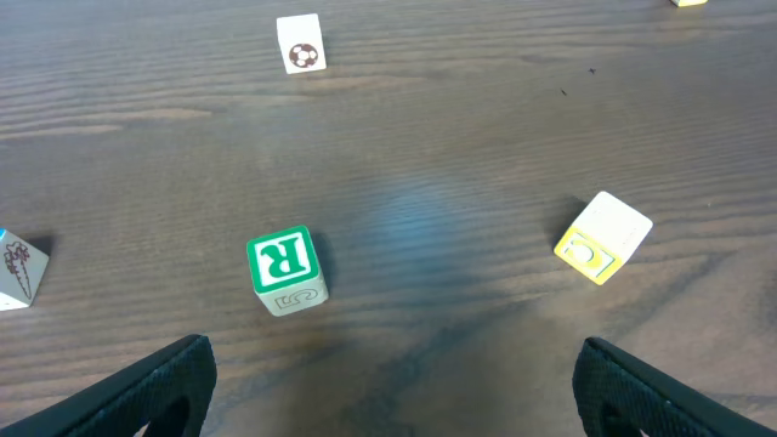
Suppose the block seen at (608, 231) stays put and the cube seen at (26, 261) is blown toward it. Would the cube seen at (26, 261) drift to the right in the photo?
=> yes
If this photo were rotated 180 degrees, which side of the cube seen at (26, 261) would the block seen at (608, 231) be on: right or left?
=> left
